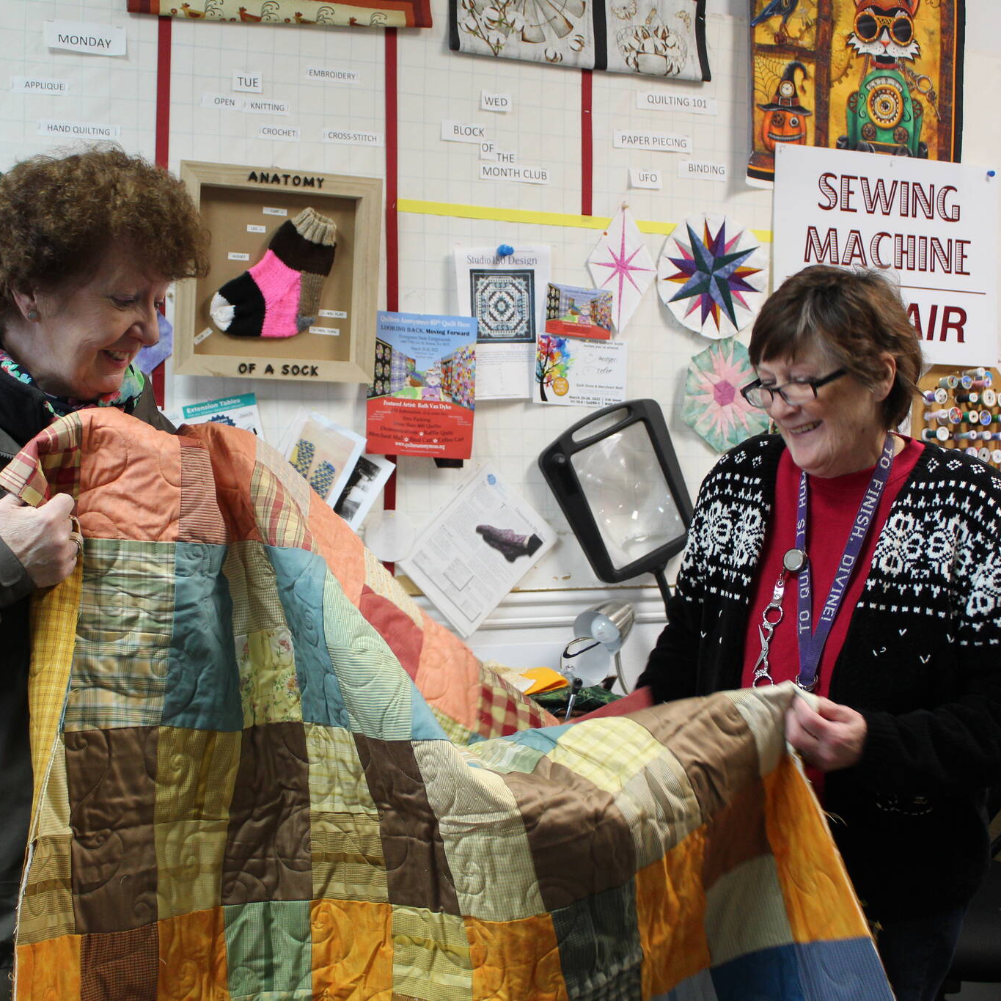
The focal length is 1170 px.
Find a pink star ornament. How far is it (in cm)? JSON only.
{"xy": [622, 266], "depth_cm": 179.3}
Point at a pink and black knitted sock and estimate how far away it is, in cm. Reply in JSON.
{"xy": [279, 282], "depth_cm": 163.1}
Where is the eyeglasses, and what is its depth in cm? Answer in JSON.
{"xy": [787, 391], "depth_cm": 121.2}
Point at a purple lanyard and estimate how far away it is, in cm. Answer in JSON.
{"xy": [841, 572], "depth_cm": 116.1}
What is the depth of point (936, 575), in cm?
112.0
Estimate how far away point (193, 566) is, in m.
1.02
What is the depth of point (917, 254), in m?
1.92
